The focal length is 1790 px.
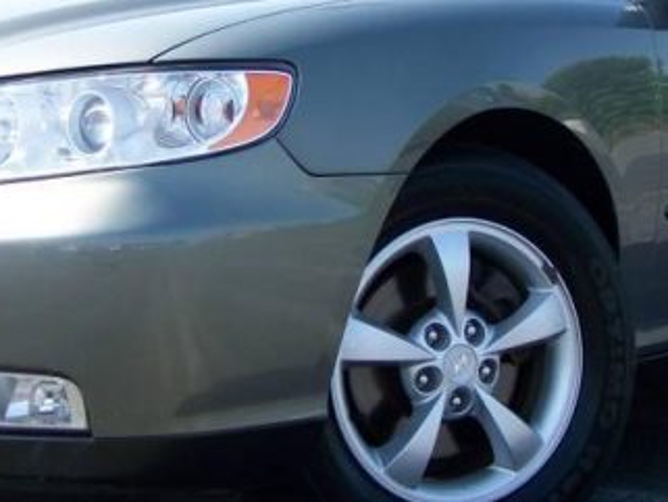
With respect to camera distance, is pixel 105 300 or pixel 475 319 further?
pixel 475 319

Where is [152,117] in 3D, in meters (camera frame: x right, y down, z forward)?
(-0.29, -0.21, 2.82)

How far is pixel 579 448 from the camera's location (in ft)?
11.1

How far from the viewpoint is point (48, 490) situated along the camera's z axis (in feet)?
9.31

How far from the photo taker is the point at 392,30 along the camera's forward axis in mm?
3127

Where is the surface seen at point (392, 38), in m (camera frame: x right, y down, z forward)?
(0.10, -0.37, 3.12)

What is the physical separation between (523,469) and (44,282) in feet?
3.44

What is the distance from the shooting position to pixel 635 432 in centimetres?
469

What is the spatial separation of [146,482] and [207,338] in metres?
0.25

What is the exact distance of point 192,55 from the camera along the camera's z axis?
2866 mm

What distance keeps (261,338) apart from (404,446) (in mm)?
459

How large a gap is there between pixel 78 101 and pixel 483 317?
0.92 m

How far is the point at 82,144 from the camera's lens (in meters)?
2.80

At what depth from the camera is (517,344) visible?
332 cm

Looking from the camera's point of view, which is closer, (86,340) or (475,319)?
(86,340)

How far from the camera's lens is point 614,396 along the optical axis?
11.3 ft

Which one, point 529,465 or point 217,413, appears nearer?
point 217,413

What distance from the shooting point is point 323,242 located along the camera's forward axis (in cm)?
291

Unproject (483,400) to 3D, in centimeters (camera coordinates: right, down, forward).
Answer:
(27, 27, 328)

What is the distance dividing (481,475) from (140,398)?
80 cm

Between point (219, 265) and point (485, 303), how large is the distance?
747 mm
